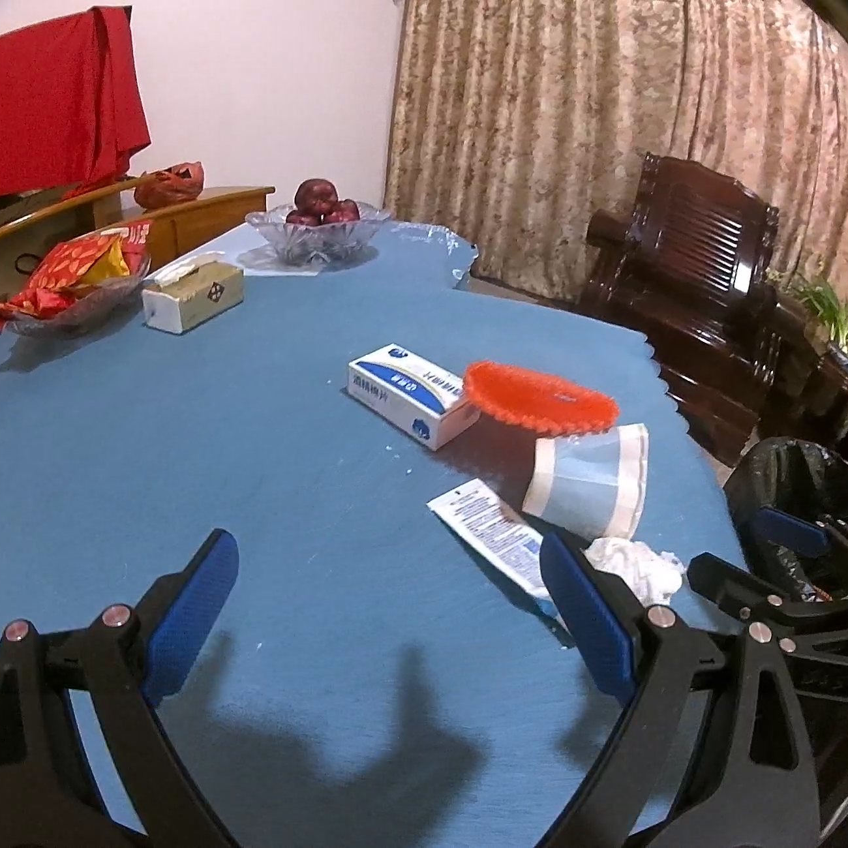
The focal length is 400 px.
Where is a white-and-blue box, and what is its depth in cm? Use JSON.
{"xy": [410, 395], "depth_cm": 30.4}
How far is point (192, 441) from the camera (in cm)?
29.6
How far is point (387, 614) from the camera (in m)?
0.20
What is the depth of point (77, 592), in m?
0.18
